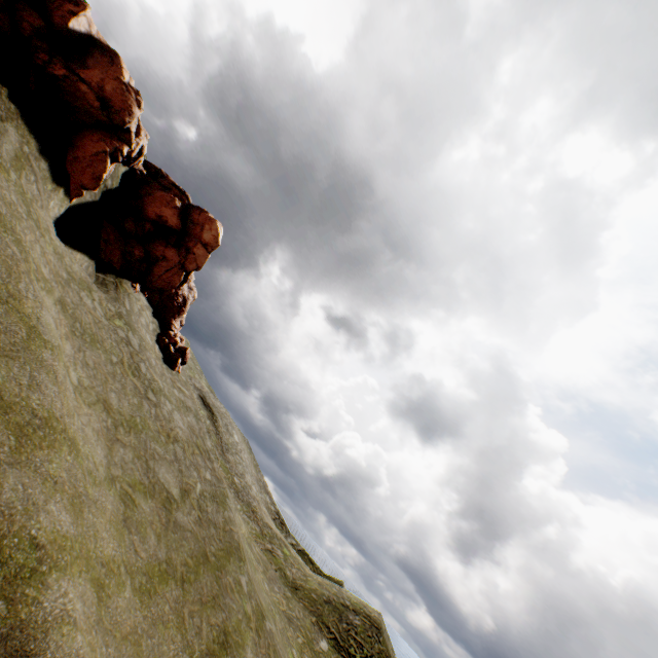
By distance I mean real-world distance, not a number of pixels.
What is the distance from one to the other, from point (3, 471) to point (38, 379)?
2880 millimetres

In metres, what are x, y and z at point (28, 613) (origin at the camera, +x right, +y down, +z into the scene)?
(-5.64, 5.33, 6.17)

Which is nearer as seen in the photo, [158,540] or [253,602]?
[158,540]

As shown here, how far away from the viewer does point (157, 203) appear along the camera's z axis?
2409 cm

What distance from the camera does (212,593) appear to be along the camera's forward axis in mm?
14883

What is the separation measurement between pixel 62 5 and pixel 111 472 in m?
20.4

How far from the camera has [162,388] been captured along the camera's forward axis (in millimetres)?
20500

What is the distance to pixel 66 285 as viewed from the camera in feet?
46.9

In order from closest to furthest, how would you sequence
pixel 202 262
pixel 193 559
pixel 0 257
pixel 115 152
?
pixel 0 257
pixel 193 559
pixel 115 152
pixel 202 262

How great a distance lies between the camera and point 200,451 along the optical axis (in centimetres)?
2136

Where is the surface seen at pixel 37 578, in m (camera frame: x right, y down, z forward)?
(-5.92, 5.06, 6.68)

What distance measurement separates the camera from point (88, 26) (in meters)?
15.8

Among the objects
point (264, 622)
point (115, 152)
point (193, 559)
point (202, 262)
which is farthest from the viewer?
point (202, 262)

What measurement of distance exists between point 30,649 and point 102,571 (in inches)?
137

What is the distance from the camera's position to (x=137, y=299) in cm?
2244

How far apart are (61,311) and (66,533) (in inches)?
343

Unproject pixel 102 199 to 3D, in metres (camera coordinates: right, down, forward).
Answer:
(-13.62, -7.75, 19.77)

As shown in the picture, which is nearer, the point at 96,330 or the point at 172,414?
the point at 96,330

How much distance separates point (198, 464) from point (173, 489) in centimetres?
396

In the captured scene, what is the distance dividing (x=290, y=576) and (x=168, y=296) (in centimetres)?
2915

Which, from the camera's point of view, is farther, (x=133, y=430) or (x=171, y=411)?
(x=171, y=411)

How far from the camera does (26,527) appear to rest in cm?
689

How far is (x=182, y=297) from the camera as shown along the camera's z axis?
28.2m
